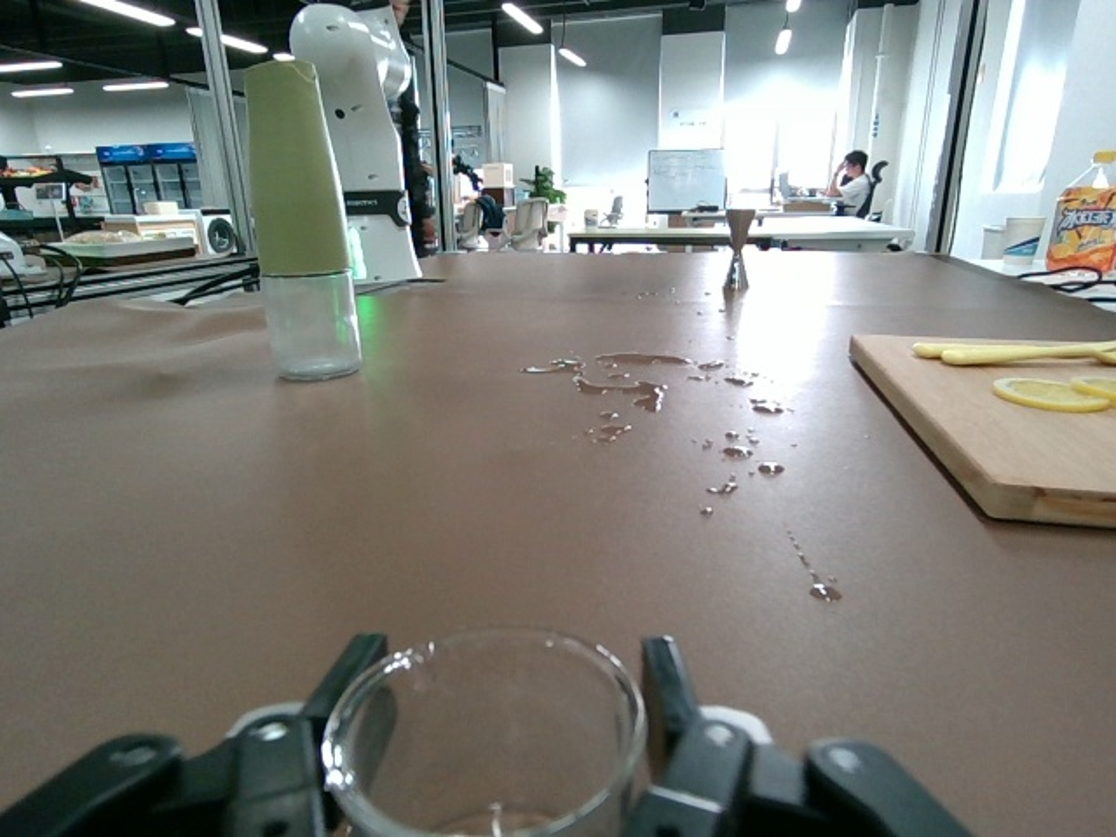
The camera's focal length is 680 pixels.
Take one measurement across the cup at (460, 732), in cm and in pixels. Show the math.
Real size ≈ 5.9 cm
Edges: (325, 732), (646, 732)
Size in pixels = 646 - 325 = 321 px
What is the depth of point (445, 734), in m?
0.145
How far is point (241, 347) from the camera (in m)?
0.661
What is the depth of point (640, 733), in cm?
12.9
